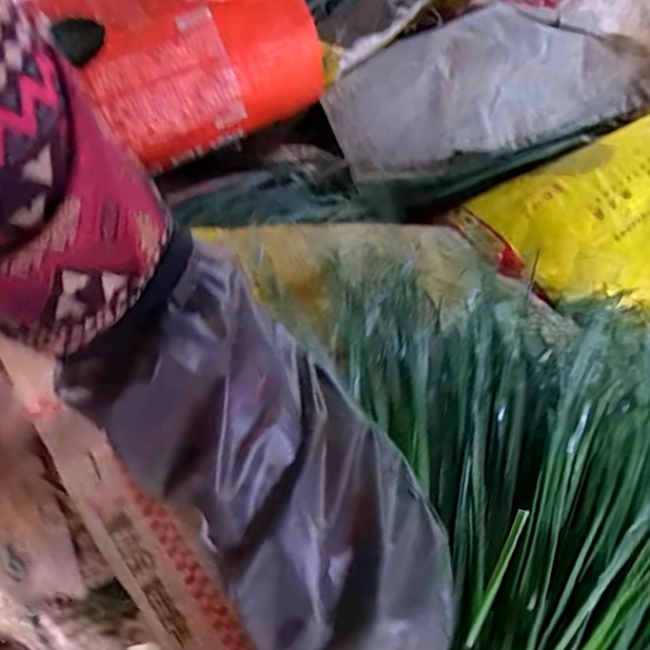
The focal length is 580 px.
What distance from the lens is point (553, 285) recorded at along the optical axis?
76.0 centimetres

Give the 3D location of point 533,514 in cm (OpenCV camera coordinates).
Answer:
(14.2, 12.9, 38.4)

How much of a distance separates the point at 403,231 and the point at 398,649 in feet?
1.682

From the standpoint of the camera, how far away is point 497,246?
0.743 meters

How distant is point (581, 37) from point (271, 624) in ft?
3.297

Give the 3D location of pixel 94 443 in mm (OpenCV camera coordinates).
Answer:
(-174, 90, 432)

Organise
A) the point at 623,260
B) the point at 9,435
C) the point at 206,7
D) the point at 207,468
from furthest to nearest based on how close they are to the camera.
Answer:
the point at 623,260 > the point at 206,7 > the point at 9,435 > the point at 207,468

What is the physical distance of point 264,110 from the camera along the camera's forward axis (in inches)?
28.42

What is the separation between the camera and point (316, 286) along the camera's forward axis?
583 mm

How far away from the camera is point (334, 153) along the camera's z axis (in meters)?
0.753

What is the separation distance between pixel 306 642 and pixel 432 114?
2.359 ft

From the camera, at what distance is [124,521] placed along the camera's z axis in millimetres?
417

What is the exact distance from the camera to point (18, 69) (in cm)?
17.7

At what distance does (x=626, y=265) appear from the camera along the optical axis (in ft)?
2.471

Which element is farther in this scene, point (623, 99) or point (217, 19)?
point (623, 99)

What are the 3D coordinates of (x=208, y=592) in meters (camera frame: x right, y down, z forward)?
(-0.084, 0.194, 0.406)

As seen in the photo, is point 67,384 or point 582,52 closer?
point 67,384

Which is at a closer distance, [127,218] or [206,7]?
[127,218]

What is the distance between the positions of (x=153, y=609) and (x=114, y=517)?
0.072 metres

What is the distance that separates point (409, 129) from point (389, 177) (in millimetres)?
95

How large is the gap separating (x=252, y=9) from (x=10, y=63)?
520mm

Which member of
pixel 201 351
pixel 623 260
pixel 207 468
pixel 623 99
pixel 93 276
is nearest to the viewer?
pixel 93 276

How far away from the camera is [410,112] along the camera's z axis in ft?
2.702
